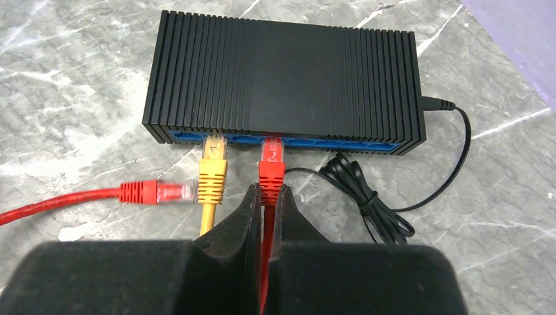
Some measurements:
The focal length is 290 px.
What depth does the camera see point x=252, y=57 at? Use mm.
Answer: 140mm.
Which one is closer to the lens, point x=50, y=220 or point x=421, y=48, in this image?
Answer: Point x=50, y=220.
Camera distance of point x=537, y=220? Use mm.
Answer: 182mm.
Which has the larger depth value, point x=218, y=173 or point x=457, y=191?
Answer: Point x=457, y=191.
